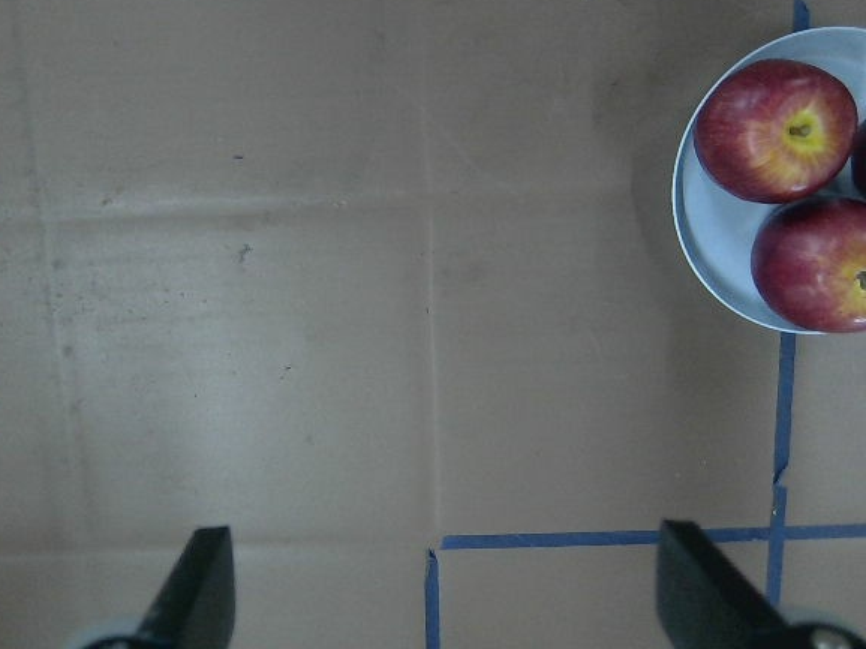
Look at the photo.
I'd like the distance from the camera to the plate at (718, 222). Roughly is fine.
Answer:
approx. 0.43m
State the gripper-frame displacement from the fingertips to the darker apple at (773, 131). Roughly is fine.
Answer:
right 0.19m, up 0.12m and forward 0.22m
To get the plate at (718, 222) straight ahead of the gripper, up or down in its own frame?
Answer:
up
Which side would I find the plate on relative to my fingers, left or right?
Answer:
right
